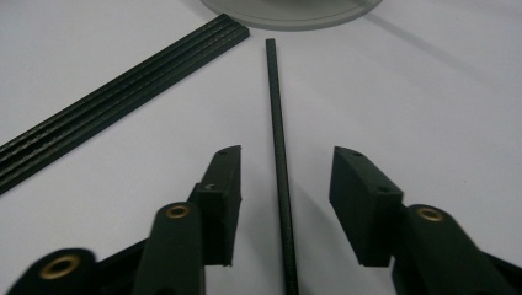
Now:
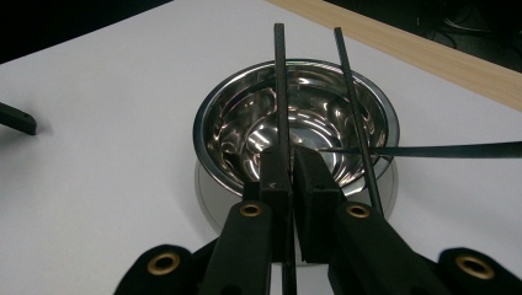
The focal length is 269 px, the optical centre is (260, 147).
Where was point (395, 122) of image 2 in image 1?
out of view
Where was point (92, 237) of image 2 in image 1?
[90, 21]
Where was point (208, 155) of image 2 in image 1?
out of view
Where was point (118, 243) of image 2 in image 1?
[117, 24]
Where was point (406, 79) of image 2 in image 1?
out of view
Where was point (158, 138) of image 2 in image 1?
out of view
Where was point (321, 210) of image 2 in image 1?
on the gripper
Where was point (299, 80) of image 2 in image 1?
out of view
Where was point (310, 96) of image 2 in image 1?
out of view
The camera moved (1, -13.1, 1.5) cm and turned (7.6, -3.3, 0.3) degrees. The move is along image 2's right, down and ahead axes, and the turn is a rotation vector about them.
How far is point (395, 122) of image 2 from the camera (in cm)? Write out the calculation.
In image 1: out of view, so can't triangulate
Estimated depth ~ 17.4 cm
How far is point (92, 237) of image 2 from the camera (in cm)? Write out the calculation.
In image 1: (90, 21)
Lens distortion: small
Corrected for the turn = (90, 21) rotated by (-7.6, 3.3, -0.3) degrees = (118, 66)
Disparity in y = 66 - 237 = -171 px
Pixels from centre = 66 - 147 = -81 px
Depth = (focal length * move down - pixels from centre * move ahead) / disparity = (269 * (-13.1) - (-81) * 1.5) / (-171) = (-3523.9 - (-121.5)) / (-171) = -3402.4 / (-171) = 19.9 cm
